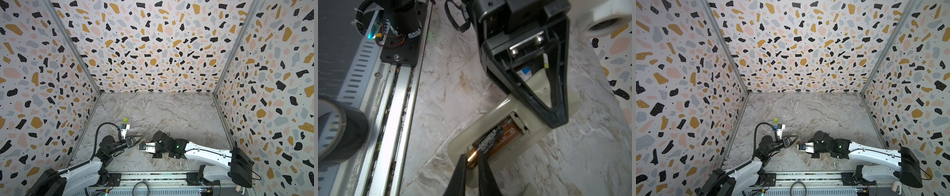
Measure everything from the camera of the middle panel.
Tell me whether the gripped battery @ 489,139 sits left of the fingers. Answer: No.
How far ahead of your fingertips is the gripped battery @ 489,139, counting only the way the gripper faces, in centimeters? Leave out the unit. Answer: 1.4
